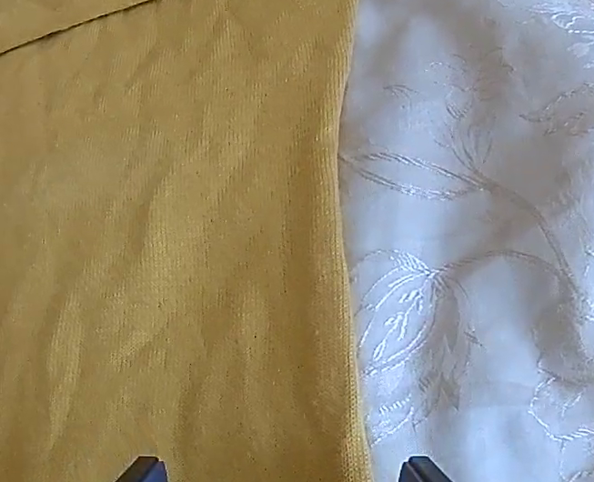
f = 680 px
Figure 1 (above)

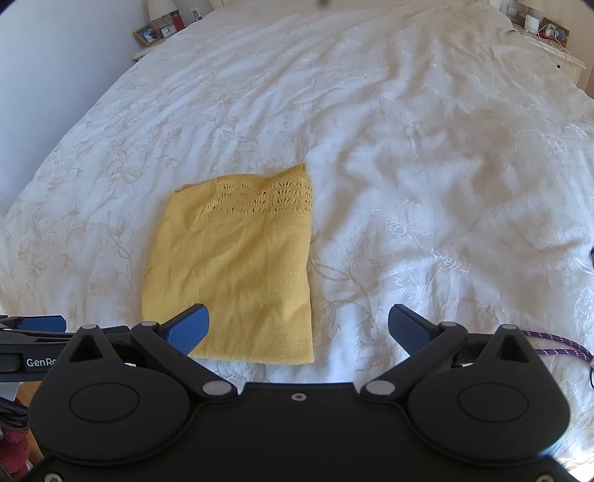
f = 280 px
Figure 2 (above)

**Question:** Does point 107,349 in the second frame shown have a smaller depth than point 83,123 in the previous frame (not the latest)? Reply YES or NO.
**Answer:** YES

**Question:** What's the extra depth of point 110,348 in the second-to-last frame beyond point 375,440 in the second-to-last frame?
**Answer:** 4.0 cm

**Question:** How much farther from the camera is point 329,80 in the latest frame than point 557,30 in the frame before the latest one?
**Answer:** 25.9 cm

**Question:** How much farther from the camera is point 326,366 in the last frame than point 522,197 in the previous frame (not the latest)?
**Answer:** 4.7 cm

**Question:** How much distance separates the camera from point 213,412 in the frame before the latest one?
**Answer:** 18.9 cm

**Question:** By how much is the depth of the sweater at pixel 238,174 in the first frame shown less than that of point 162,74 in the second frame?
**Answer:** 43.3 cm

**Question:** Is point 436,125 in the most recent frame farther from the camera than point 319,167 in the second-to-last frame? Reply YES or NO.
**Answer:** YES

